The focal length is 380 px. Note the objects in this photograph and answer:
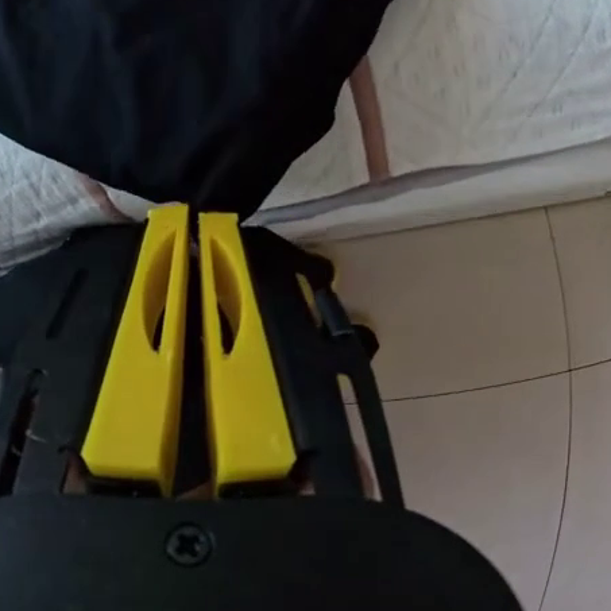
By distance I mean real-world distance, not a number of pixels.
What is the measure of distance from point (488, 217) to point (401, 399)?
0.38m

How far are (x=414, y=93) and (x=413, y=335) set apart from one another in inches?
22.76

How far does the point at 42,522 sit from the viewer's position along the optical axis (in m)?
0.04

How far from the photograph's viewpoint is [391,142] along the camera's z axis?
8.30 inches

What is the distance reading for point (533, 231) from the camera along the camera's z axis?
0.70m

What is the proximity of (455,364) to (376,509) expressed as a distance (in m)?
0.71

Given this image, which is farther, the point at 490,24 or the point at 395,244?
the point at 395,244

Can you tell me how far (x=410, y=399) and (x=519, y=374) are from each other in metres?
0.22

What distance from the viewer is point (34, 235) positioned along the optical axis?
0.835 feet

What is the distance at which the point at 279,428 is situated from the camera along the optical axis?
0.229 ft

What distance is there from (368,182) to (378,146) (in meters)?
0.03

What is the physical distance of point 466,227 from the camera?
71.7cm

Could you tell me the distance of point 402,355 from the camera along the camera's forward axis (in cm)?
72.4

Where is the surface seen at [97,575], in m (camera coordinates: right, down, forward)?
(-0.025, 0.038, 0.039)

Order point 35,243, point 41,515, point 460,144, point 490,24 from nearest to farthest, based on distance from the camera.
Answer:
point 41,515 → point 490,24 → point 460,144 → point 35,243

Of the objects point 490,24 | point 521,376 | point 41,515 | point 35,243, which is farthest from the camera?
point 521,376

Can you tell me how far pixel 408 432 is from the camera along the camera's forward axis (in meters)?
0.71

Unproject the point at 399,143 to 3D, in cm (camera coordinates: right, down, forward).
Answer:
(6.0, -9.2, 21.2)

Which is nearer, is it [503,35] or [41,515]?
[41,515]

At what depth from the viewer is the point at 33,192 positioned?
22.1 cm

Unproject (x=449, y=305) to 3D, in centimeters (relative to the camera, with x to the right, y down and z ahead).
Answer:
(27.8, 0.4, 71.7)
